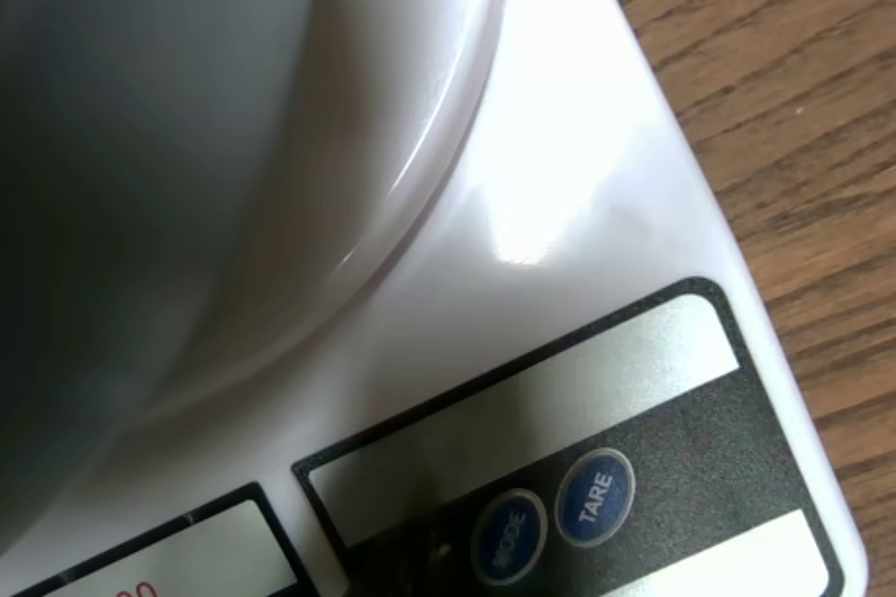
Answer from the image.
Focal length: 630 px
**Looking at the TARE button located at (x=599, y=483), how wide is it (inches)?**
0.4in.

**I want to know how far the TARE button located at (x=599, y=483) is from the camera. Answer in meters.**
0.094m.

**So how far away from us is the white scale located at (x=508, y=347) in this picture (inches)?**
3.6in.

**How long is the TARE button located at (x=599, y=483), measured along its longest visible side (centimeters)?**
1.6cm.

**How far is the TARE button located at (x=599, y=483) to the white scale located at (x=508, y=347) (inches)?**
1.0in.

